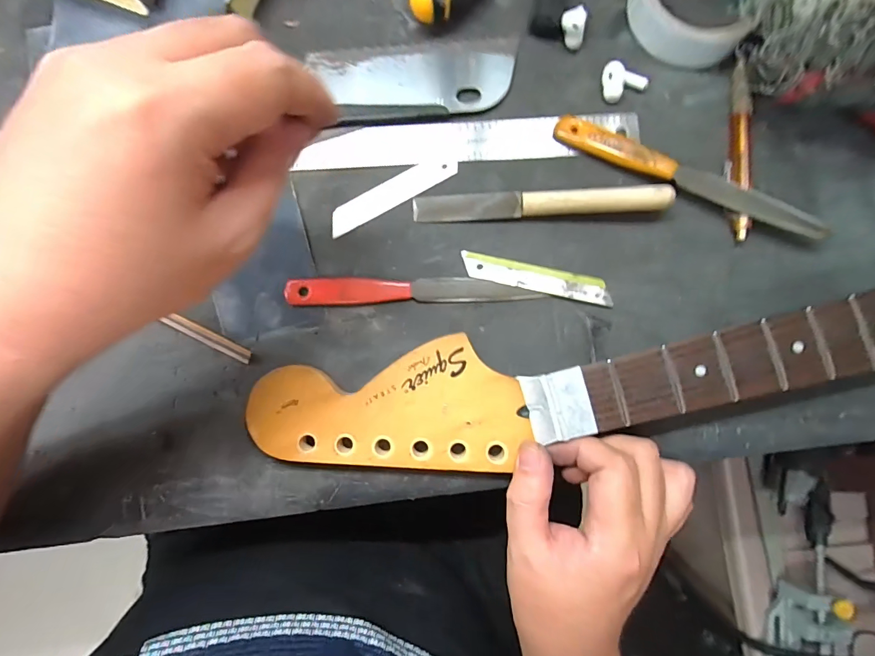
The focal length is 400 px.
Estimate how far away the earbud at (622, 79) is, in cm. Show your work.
Edge pixels: (600, 81), (649, 81)
Physical size across the view ~ 3.4 cm
Apparent size = 649 - 600 = 49 px
Distance = focal length * physical size / apparent size = 400 * 3.4 / 49 = 27.8 cm
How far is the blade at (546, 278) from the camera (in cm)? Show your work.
Edge pixels: (463, 263), (609, 294)
Physical size across the view ~ 10.2 cm
Apparent size = sqrt((609 - 463)**2 + (294 - 263)**2) = 149 px
Distance = focal length * physical size / apparent size = 400 * 10.2 / 149 = 27.4 cm
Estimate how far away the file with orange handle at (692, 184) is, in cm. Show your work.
Edge pixels: (556, 123), (825, 236)
Physical size across the view ~ 20.0 cm
Apparent size = sqrt((825 - 556)**2 + (236 - 123)**2) = 292 px
Distance = focal length * physical size / apparent size = 400 * 20.0 / 292 = 27.4 cm
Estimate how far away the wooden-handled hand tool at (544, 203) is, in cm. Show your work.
Edge pixels: (412, 209), (675, 198)
Physical size across the view ~ 17.8 cm
Apparent size = sqrt((675 - 412)**2 + (209 - 198)**2) = 263 px
Distance = focal length * physical size / apparent size = 400 * 17.8 / 263 = 27.1 cm
